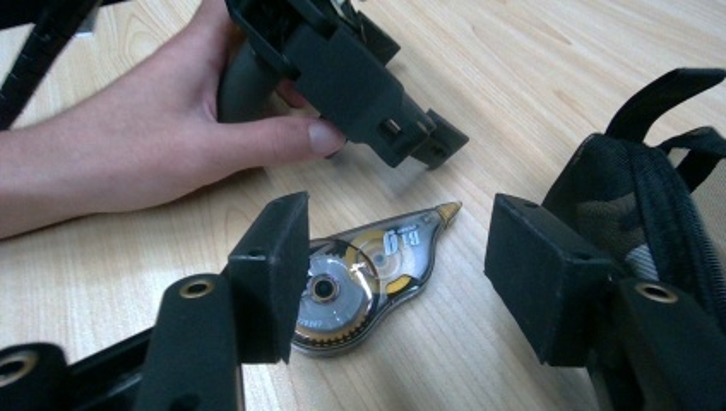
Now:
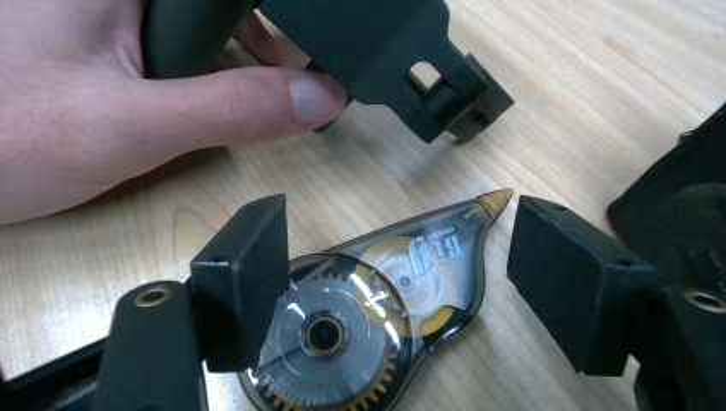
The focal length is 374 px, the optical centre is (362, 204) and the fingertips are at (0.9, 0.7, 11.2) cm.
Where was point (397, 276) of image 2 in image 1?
[374, 255]
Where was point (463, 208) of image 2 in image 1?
[424, 213]
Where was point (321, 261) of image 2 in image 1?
[324, 244]
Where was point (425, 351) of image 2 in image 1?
[388, 303]
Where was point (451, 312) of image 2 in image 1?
[408, 279]
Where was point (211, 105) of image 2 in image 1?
[260, 140]
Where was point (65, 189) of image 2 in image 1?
[169, 189]
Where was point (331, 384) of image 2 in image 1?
[326, 318]
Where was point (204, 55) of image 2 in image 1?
[255, 107]
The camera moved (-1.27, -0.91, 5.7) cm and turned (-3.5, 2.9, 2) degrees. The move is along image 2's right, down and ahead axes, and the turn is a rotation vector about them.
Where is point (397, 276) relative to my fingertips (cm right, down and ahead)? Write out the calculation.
Match in image 1: (374, 255)
Lens distortion: small
Without the rotation = (374, 255) rotated by (3.5, -2.9, -2) degrees = (356, 232)
Disparity in y = 232 - 276 = -44 px
Pixels from centre = 232 - 204 = 28 px
Depth = (focal length * move down - pixels from centre * move ahead) / disparity = (374 * (-0.91) - 28 * 5.7) / (-44) = (-340.34 - 159.6) / (-44) = -499.94 / (-44) = 11.4 cm
Right of the camera = (x - centre x) * depth / focal length = (397 - 362) * 11.4 / 374 = 1.1 cm
Down from the camera = (y - centre y) * depth / focal length = (276 - 204) * 11.4 / 374 = 2.2 cm
Offset = (right, down, depth) - fingertips = (1.1, 2.2, 11.4) - (0.9, 0.7, 11.2) = (0.2, 1.5, 0.2) cm
Between the fingers? maybe
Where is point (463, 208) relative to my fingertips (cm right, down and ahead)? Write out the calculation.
Match in image 1: (424, 213)
Lens distortion: small
Without the rotation = (424, 213) rotated by (3.5, -2.9, -2) degrees = (405, 188)
Disparity in x = 405 - 463 = -58 px
Pixels from centre = 405 - 362 = 43 px
Depth = (focal length * move right - pixels from centre * move ahead) / disparity = (374 * (-1.27) - 43 * 5.7) / (-58) = (-474.98 - 245.1) / (-58) = -720.08 / (-58) = 12.4 cm
Right of the camera = (x - centre x) * depth / focal length = (463 - 362) * 12.4 / 374 = 3.3 cm
Down from the camera = (y - centre y) * depth / focal length = (208 - 204) * 12.4 / 374 = 0.1 cm
Offset = (right, down, depth) - fingertips = (3.3, 0.1, 12.4) - (0.9, 0.7, 11.2) = (2.4, -0.6, 1.2) cm
Between the fingers? maybe
